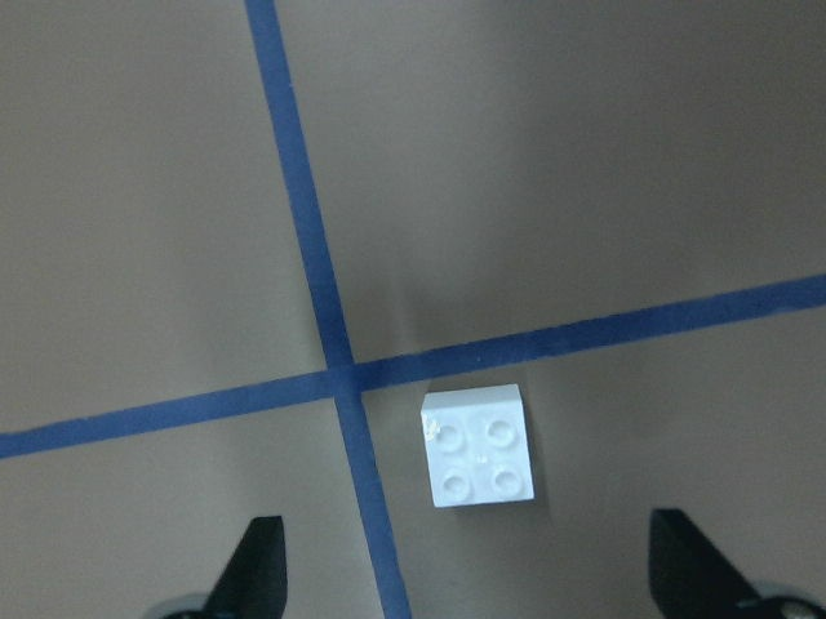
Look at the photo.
The arm brings its fingertips to the block by translating the gripper 0 centimetres right, 2 centimetres up and 2 centimetres forward.
